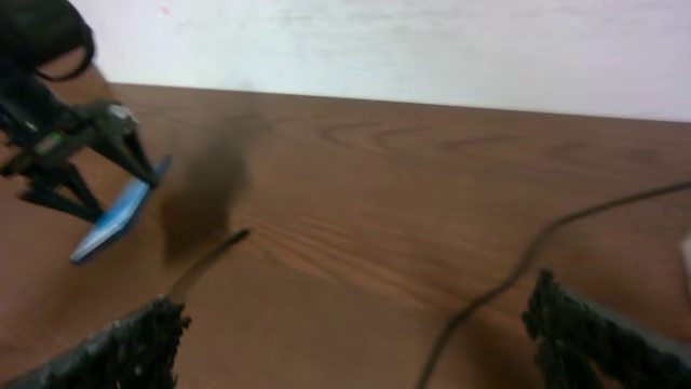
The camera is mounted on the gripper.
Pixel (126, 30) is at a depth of 74.9 centimeters.
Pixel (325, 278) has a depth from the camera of 36.8 centimeters.
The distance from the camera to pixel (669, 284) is 29.6 centimeters.
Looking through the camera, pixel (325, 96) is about 64.3 centimeters away.
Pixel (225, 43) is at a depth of 66.0 centimeters.
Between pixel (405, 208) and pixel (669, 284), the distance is 24.4 centimeters.
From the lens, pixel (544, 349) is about 8.3 centimeters away.
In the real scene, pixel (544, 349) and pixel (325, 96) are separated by 60.4 centimeters, point to point.
